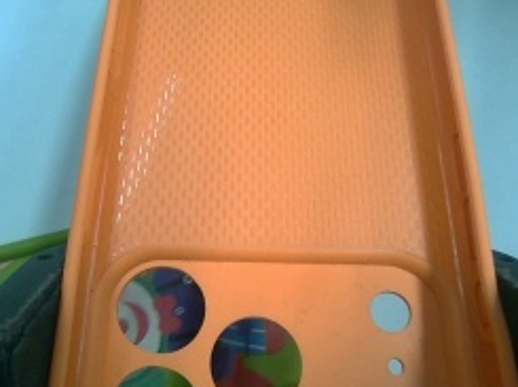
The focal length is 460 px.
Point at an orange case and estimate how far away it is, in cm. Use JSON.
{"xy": [280, 174], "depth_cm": 8.9}
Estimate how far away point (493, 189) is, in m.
0.183
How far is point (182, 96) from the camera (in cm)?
9.6
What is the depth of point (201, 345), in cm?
7.7
